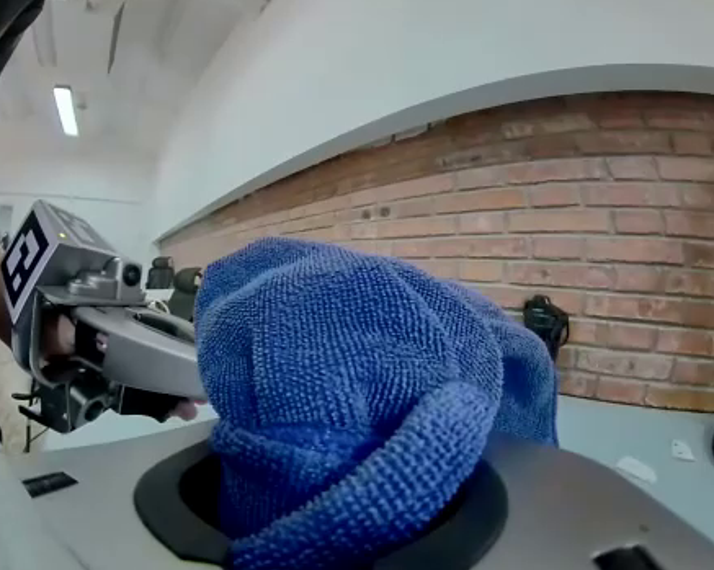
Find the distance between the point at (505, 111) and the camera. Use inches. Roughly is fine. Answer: Around 20 in
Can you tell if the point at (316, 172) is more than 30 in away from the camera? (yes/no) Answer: Yes
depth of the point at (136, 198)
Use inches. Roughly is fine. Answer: Around 109 in
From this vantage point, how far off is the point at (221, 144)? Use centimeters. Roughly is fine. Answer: Around 125 cm
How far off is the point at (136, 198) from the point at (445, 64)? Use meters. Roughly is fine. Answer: Around 4.32 m
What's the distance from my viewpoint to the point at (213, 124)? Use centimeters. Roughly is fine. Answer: Around 136 cm
